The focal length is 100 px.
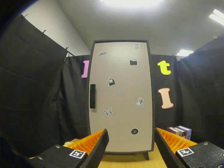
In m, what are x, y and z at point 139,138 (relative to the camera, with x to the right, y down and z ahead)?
(0.115, 0.294, 0.382)

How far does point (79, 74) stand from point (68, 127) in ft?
2.848

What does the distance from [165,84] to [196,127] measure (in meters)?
0.779

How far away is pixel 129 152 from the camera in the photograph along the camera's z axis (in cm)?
36.2

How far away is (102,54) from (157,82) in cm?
96.5

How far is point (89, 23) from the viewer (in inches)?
71.48

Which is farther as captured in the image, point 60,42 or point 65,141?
point 60,42

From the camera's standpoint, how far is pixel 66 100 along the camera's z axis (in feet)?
3.937

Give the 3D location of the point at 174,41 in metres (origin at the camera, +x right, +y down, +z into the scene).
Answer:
(1.547, -1.314, 1.932)

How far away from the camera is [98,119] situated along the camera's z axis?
43.4 cm

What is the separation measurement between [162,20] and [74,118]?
8.384 ft

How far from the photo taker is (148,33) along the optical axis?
76.65 inches

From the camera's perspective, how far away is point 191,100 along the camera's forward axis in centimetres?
80.3

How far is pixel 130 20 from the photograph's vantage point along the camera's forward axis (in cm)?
165.4

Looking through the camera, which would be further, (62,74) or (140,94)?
(62,74)

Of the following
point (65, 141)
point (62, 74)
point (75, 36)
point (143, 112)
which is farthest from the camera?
point (75, 36)

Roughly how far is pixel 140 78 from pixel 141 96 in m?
0.104

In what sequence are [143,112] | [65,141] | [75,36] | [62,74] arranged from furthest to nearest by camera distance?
1. [75,36]
2. [62,74]
3. [65,141]
4. [143,112]

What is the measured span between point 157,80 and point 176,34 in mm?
1665

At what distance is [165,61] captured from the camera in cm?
130.5

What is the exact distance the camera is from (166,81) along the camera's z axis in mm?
1188

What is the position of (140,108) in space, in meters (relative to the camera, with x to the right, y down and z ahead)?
(0.133, 0.132, 0.427)

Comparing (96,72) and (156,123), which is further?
(156,123)
